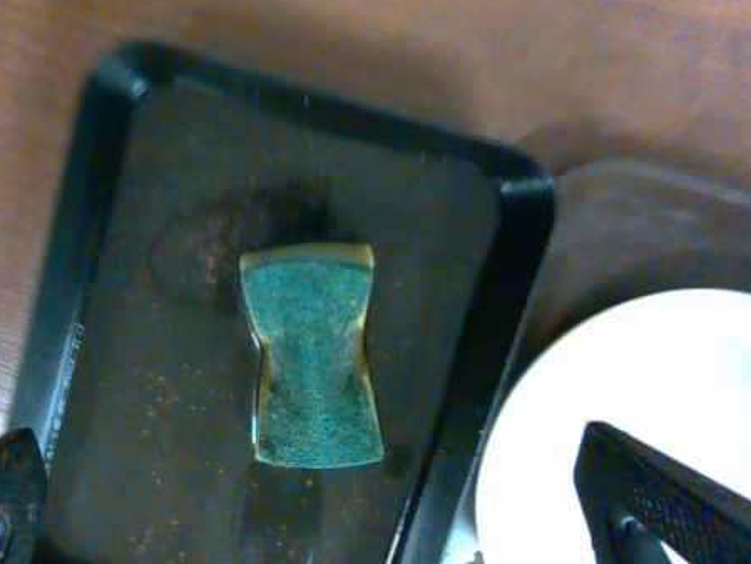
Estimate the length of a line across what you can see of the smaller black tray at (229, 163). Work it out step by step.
Real size ≈ 20.1 cm
Edges: (40, 285), (490, 404)
Size in pixels = √((490 - 40)² + (404 - 285)²) = 465 px
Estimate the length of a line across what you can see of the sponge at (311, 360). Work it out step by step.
Real size ≈ 9.4 cm
Edges: (306, 245), (316, 467)
Size in pixels = √((316 - 306)² + (467 - 245)²) = 222 px
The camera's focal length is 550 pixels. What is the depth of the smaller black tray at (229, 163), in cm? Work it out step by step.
Distance = focal length · real size / size in pixels = 550 · 20.1 / 465 = 23.8 cm
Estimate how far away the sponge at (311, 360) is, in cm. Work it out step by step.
Distance = focal length · real size / size in pixels = 550 · 9.4 / 222 = 23.3 cm
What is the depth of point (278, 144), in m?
0.246
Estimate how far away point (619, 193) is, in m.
0.249
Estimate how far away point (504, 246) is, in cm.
24.7
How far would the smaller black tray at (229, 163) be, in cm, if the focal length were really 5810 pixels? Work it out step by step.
Distance = focal length · real size / size in pixels = 5810 · 20.1 / 465 = 251.1 cm
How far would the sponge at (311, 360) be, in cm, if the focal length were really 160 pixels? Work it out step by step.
Distance = focal length · real size / size in pixels = 160 · 9.4 / 222 = 6.8 cm
